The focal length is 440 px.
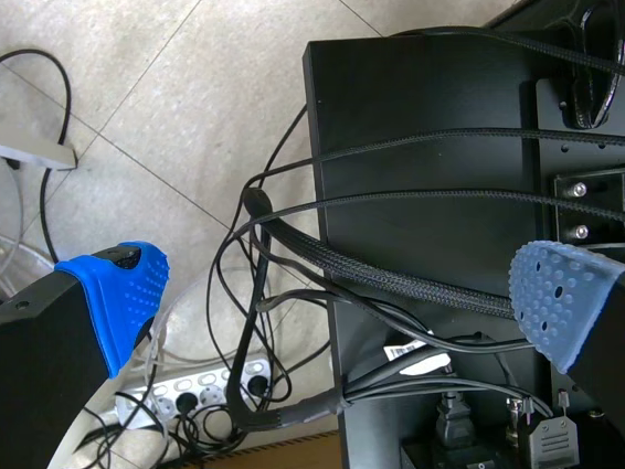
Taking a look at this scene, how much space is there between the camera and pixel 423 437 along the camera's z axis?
319 mm

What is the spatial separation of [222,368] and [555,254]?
0.743 metres

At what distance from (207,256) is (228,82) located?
1.020 ft

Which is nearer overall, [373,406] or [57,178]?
[373,406]

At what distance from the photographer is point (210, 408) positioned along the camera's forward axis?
2.512 ft

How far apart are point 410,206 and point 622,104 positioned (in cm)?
17.2

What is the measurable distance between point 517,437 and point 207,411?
609 millimetres

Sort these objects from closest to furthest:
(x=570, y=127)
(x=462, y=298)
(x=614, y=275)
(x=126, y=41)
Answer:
1. (x=614, y=275)
2. (x=462, y=298)
3. (x=570, y=127)
4. (x=126, y=41)

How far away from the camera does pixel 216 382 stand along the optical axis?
761 mm

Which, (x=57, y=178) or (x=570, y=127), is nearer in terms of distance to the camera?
(x=570, y=127)

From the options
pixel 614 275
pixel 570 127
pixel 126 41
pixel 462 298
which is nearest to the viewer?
pixel 614 275

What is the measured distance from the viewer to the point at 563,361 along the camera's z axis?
3.49 inches

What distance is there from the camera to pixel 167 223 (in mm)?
766

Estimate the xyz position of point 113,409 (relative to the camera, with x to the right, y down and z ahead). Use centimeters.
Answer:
(-34.5, 30.4, 73.3)

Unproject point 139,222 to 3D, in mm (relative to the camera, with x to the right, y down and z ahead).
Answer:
(-305, -21, 760)

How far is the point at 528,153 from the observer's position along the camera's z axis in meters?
0.314

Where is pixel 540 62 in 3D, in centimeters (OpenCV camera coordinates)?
(16.1, -12.2, 30.8)

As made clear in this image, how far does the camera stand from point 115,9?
72.8 centimetres

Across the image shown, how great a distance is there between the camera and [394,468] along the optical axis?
0.320 metres

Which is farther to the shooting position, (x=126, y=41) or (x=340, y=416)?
(x=126, y=41)

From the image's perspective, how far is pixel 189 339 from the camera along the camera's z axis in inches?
30.99

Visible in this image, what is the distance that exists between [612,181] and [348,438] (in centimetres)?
26.5
